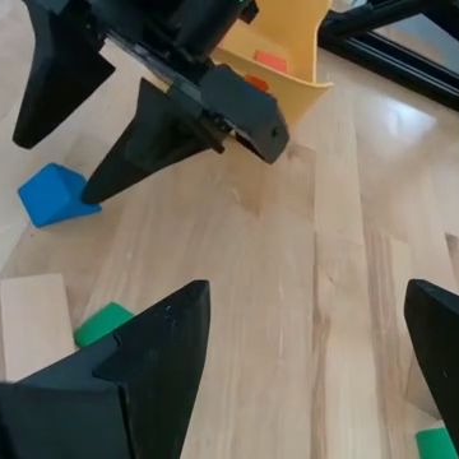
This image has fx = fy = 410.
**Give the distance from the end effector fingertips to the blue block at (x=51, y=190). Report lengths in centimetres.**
Roughly 19.0 cm

